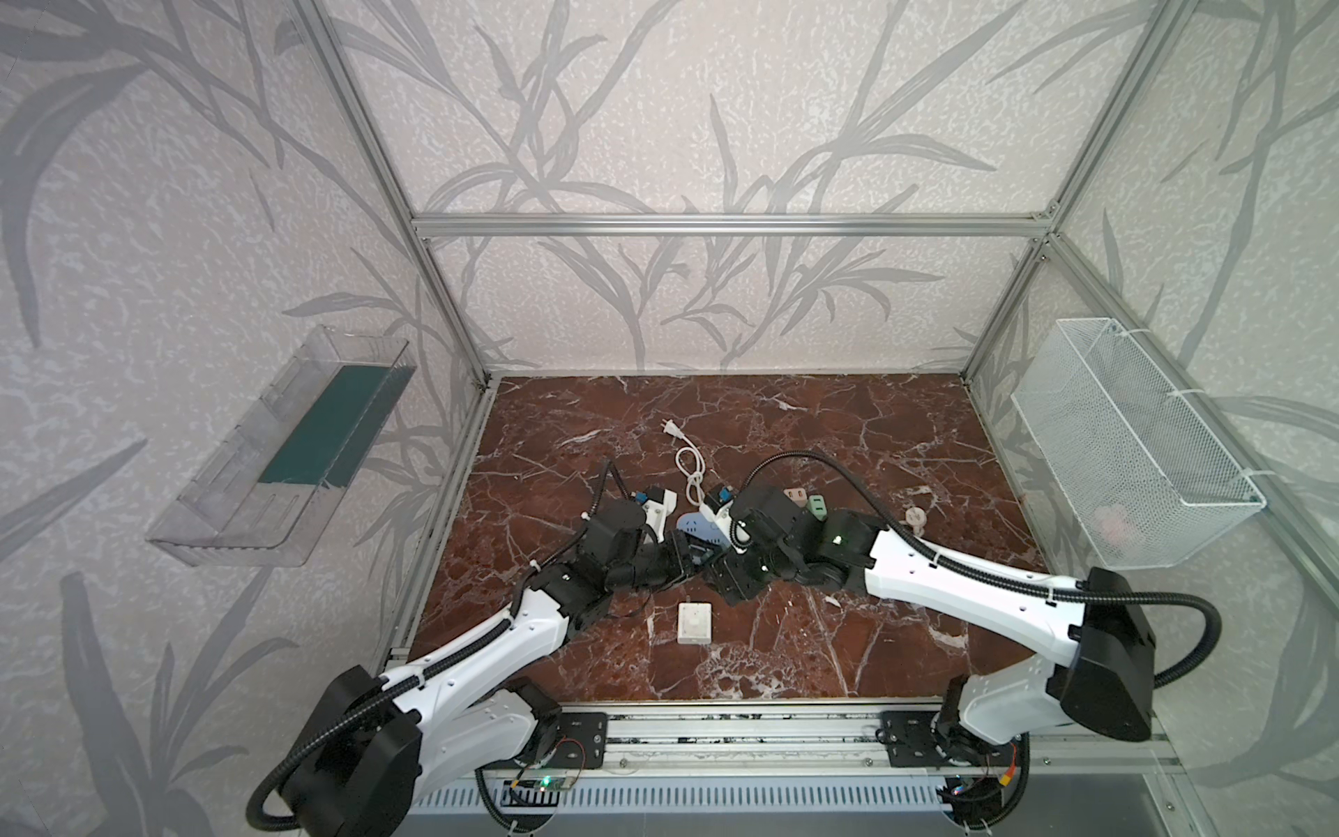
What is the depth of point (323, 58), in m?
0.743
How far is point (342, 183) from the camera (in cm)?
81.2
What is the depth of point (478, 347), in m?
1.207
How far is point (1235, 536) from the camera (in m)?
0.658
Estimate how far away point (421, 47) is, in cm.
76.6
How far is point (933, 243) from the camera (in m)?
1.028
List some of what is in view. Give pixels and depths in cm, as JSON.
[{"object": "white plug adapter", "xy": [695, 619], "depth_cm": 83.9}, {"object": "white power strip cable", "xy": [690, 460], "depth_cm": 107.8}, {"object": "aluminium frame", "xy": [424, 228], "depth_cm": 95.5}, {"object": "aluminium base rail", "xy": [641, 742], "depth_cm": 76.6}, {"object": "white wire mesh basket", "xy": [1164, 499], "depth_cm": 61.5}]
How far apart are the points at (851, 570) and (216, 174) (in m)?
0.852
